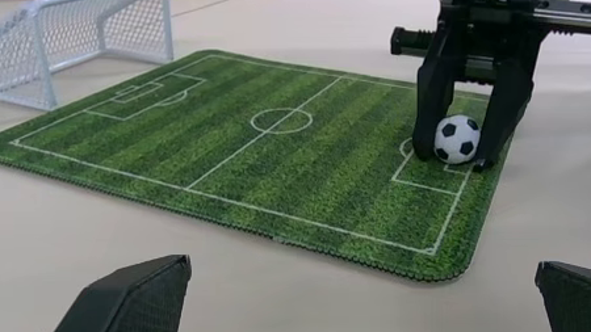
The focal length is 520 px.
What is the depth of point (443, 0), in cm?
25.6
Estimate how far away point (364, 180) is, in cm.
23.1
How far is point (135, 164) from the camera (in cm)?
24.0
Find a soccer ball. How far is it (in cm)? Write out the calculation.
Pixel: (457, 131)
Opposite edges: (457, 116), (457, 163)
Span in the image = 163 - 116 = 47 px
True span ~ 2.3 cm
Depth = focal length * true span / span in the image = 520 * 2.3 / 47 = 25.4 cm
